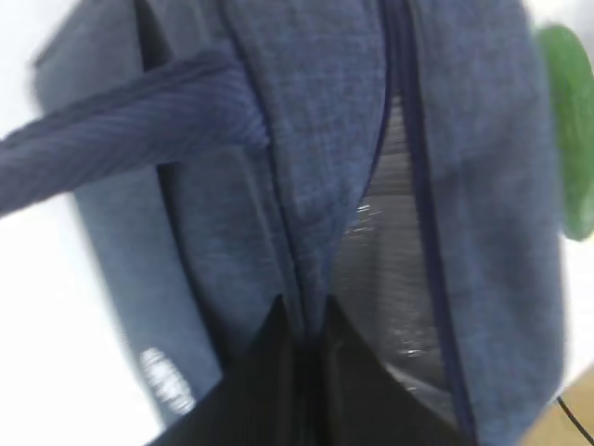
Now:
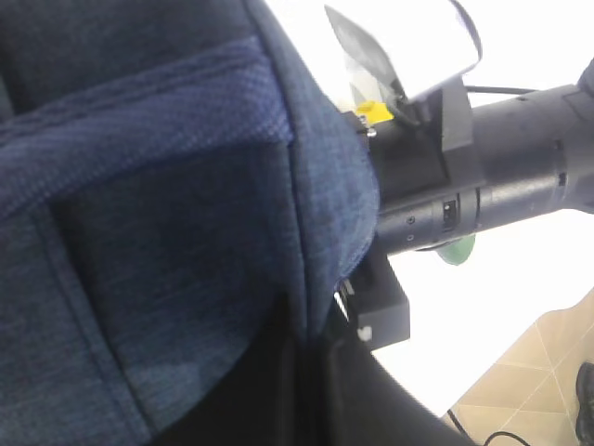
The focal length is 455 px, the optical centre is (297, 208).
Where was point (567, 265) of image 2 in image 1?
out of view
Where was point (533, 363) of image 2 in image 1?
out of view
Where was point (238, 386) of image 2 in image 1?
on the gripper
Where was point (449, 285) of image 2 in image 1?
[566, 260]
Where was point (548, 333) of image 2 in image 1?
out of view
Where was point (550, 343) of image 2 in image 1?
out of view
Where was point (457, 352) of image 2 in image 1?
[573, 325]
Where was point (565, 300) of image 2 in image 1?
out of view
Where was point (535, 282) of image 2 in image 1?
out of view
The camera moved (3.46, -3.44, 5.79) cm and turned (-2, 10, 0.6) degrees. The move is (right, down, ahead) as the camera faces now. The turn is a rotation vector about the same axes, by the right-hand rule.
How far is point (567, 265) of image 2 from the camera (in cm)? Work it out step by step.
Match in image 1: out of view, so can't triangulate
Estimated depth ≈ 44.1 cm
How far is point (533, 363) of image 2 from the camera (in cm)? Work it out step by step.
Match in image 1: out of view, so can't triangulate
Estimated depth ≈ 166.5 cm
